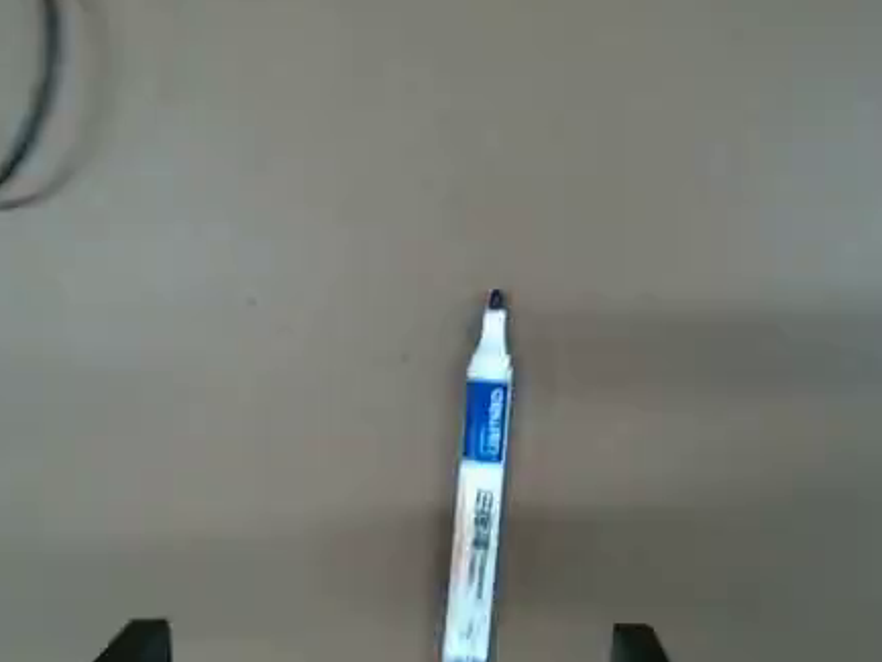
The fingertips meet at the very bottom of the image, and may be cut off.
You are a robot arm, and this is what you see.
Is the marker left or right of the robot hand?
a) left b) right
=> b) right
How far is it, along the gripper's heading, from the fingertips to the marker?
a) 113 mm b) 58 mm c) 30 mm
=> a) 113 mm
